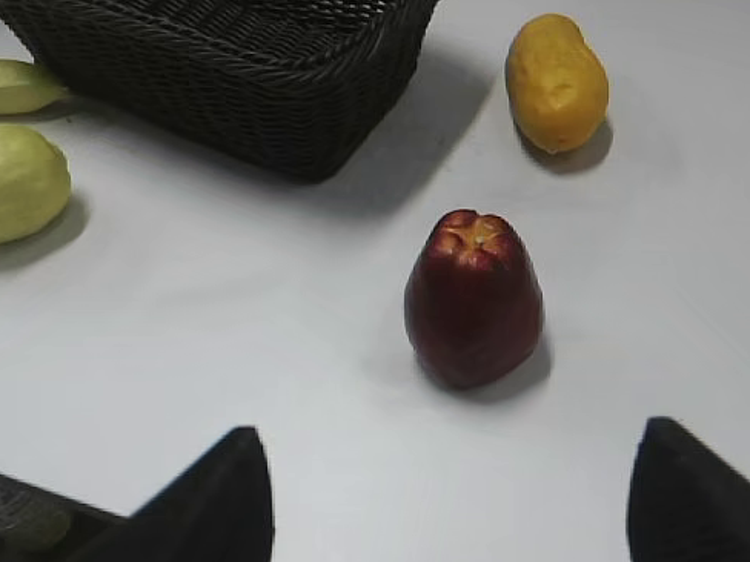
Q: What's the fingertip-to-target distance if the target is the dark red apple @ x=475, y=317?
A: Approximately 8.7 inches
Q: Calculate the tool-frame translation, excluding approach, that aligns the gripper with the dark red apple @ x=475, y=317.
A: Right by 0.5 inches and down by 2.5 inches
